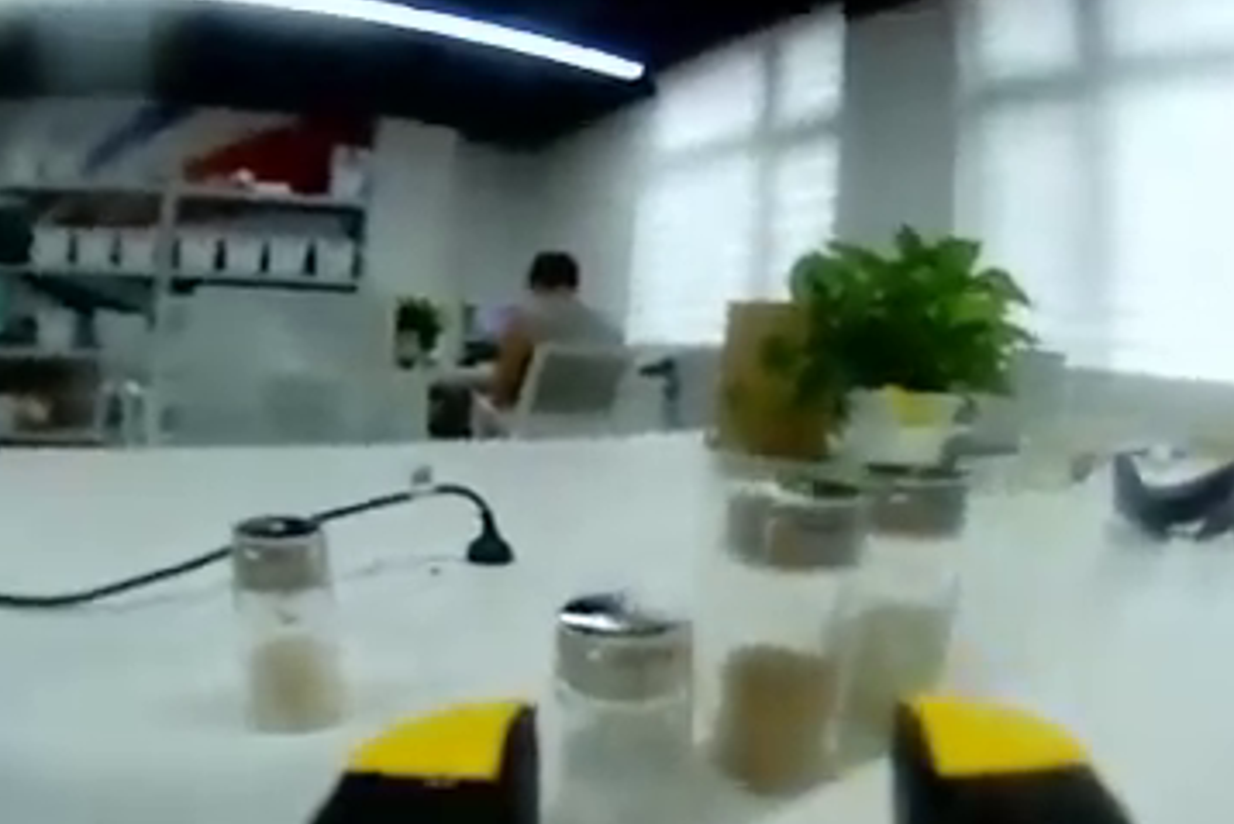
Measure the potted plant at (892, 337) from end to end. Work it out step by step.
Physical size ≈ 33.0 cm
Endpoints: (823, 406), (982, 248)
Size in pixels = √((982 − 823)² + (406 − 248)²) = 224 px
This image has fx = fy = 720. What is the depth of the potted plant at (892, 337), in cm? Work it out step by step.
Depth = focal length × physical size / size in pixels = 720 × 33.0 / 224 = 106.1 cm
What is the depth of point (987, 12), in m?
2.618
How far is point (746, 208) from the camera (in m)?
3.793
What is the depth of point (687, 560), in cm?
58.1
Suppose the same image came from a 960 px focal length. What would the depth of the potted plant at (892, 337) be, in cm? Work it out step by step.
Depth = focal length × physical size / size in pixels = 960 × 33.0 / 224 = 141.4 cm
